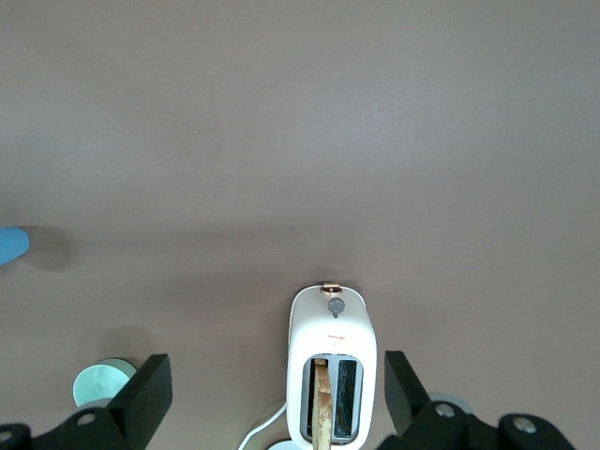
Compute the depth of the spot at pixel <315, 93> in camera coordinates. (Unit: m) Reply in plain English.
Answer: The z-distance from the camera to the spot at pixel <315, 93> is 0.621 m.
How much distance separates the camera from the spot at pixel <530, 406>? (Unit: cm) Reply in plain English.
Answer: The estimated depth of the spot at pixel <530, 406> from the camera is 70.5 cm.
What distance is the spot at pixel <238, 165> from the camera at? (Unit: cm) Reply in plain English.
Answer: Measured from the camera, the spot at pixel <238, 165> is 64.6 cm away.
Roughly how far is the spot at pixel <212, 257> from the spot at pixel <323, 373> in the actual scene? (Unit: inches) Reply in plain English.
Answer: The estimated distance from the spot at pixel <323, 373> to the spot at pixel <212, 257> is 11.6 in.
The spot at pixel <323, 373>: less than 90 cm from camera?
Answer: Yes
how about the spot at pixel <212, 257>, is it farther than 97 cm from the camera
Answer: No
